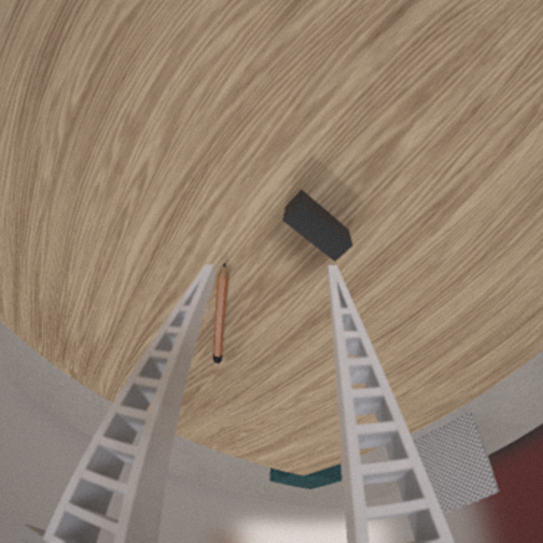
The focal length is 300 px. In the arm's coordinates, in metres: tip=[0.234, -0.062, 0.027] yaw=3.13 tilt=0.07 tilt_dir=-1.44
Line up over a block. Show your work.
Block: pixel (318, 226)
Spot straight below the gripper: (283, 198)
Error right in the image ≈ 0.024 m
Error up in the image ≈ -0.010 m
Image right, in the arm's axes = (cos(yaw), sin(yaw)) = (cos(3.13), sin(3.13)) = (-1.000, 0.012)
Image up, in the arm's axes = (-sin(yaw), cos(yaw)) = (-0.012, -1.000)
Move = error right × image right + error up × image up = 0.024 × (-1.000, 0.012) + (-0.010) × (-0.012, -1.000) = (-0.024, 0.010) m
Goal = tip + move = (0.234, -0.062) + (-0.024, 0.010) = (0.210, -0.052) m
Distance to move = √((-0.024)² + 0.010²) = 0.026 m
Lined up to begin with (within 0.02 m)? 0.026 ≥ 0.02, so no
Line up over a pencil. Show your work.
Pencil: pixel (221, 313)
Spot straight below the gripper: (283, 198)
Error right in the image ≈ -0.060 m
Error up in the image ≈ -0.105 m
Image right, in the arm's axes = (cos(yaw), sin(yaw)) = (cos(3.13), sin(3.13)) = (-1.000, 0.012)
Image up, in the arm's axes = (-sin(yaw), cos(yaw)) = (-0.012, -1.000)
Move = error right × image right + error up × image up = -0.060 × (-1.000, 0.012) + (-0.105) × (-0.012, -1.000) = (0.061, 0.104) m
Goal = tip + move = (0.234, -0.062) + (0.061, 0.104) = (0.295, 0.042) m
Distance to move = √(0.061² + 0.104²) = 0.121 m
Lined up to begin with (within 0.02 m)? 0.121 ≥ 0.02, so no
